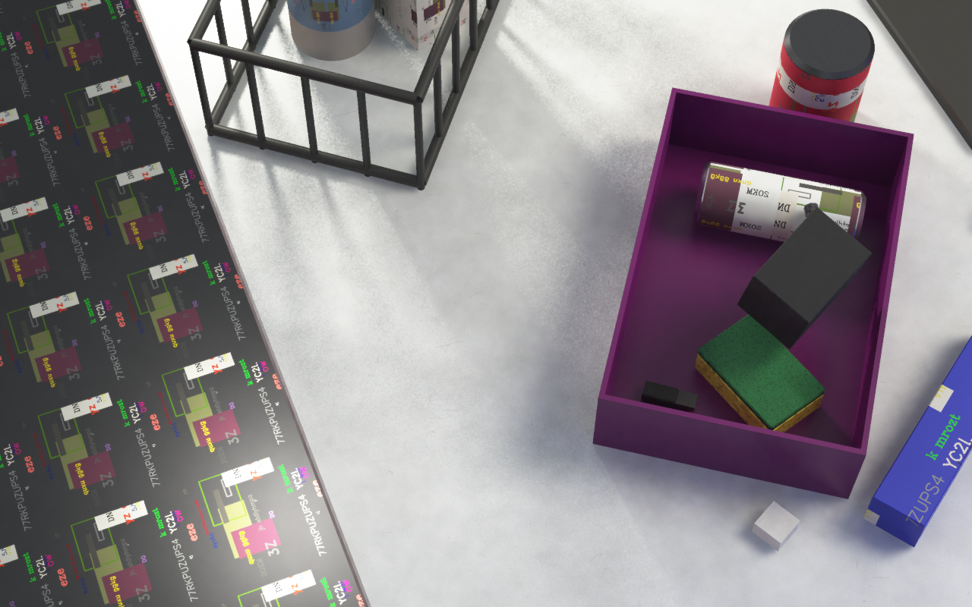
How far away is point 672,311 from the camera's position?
58.49 inches

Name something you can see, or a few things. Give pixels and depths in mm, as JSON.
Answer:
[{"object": "plug", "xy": [668, 396], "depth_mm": 1431}, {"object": "sponge", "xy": [758, 376], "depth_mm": 1422}]

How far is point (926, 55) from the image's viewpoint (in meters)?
1.61

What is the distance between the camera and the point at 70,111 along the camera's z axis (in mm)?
2646

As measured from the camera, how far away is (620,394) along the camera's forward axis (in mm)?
1446

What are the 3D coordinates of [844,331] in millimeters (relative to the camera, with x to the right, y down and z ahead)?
(289, 22, 1477)

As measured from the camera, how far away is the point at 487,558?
4.515 ft

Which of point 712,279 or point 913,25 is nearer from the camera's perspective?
point 712,279

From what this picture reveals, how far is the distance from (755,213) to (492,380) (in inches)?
9.98

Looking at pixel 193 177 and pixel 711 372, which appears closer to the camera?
pixel 711 372

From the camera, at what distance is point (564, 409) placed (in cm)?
144.2

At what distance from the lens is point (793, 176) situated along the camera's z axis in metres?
1.56

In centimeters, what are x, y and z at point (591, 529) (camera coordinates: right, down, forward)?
(8.0, 17.2, 138.8)

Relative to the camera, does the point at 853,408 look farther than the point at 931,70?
No

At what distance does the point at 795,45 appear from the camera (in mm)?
1493

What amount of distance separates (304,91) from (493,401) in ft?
0.96

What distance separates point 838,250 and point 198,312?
129.1 centimetres

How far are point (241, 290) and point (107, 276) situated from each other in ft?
0.61
